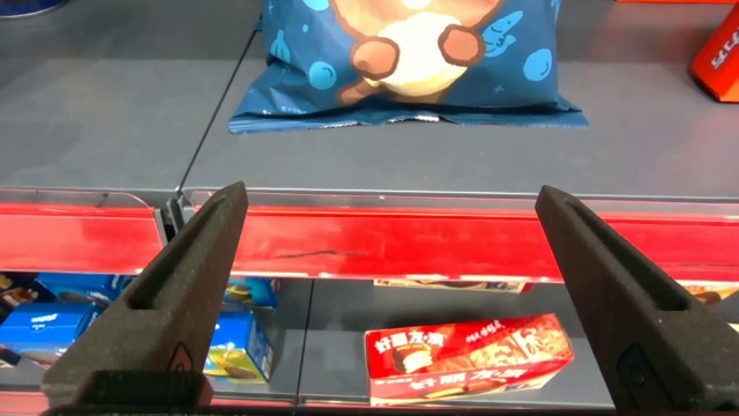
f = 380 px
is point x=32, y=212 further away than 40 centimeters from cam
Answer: No
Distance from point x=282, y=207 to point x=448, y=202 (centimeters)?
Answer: 8.4 centimeters
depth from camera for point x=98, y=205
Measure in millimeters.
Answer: 194 millimeters
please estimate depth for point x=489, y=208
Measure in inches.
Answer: 7.5 inches
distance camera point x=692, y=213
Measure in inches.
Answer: 7.3 inches
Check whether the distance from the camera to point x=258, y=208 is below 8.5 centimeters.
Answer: No
